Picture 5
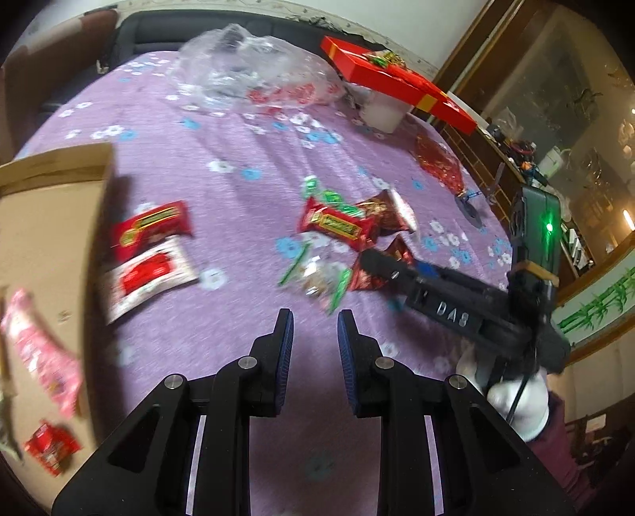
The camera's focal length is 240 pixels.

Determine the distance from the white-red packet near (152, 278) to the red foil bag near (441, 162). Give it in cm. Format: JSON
{"estimate_cm": 52.7}

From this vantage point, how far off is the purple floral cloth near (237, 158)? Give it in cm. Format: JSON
{"estimate_cm": 23.9}

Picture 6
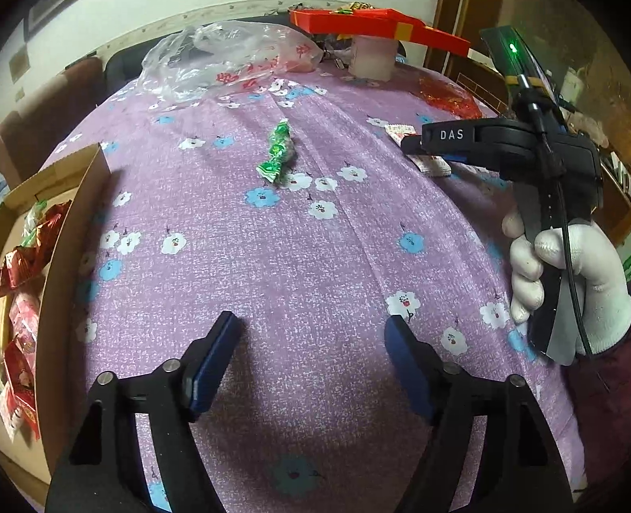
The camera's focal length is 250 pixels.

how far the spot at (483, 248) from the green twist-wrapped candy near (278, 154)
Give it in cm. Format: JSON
{"estimate_cm": 17.7}

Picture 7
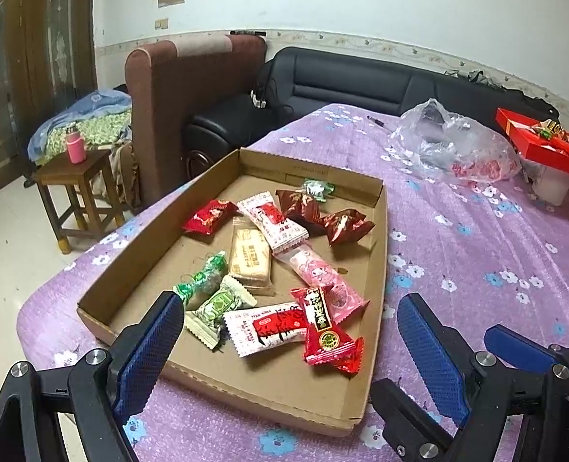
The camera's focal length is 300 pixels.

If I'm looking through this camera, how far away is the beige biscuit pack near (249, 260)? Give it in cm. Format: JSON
{"estimate_cm": 26.7}

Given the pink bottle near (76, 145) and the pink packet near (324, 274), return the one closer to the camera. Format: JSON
{"estimate": "pink packet"}

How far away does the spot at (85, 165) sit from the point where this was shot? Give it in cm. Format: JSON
{"estimate_cm": 109.2}

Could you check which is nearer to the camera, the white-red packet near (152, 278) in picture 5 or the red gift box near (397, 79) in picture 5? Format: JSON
{"estimate": "white-red packet"}

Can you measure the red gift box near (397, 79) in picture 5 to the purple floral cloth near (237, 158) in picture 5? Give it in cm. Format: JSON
{"estimate_cm": 24.6}

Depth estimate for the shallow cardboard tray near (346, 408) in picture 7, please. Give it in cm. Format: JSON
{"estimate_cm": 17.3}

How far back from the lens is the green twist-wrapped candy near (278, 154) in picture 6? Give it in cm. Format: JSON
{"estimate_cm": 18.1}

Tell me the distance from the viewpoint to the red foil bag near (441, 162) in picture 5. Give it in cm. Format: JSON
{"estimate_cm": 43.9}

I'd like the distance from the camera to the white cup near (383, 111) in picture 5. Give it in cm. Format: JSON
{"estimate_cm": 39.8}

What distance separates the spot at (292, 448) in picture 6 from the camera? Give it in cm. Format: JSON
{"estimate_cm": 8.9}

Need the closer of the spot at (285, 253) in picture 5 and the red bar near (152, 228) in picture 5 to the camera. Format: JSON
{"estimate": "red bar near (152, 228) in picture 5"}

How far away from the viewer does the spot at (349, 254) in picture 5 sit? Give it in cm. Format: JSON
{"estimate_cm": 22.8}

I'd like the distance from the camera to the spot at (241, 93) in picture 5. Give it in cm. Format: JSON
{"estimate_cm": 26.5}

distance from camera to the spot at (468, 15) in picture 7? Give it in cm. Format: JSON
{"estimate_cm": 114.6}

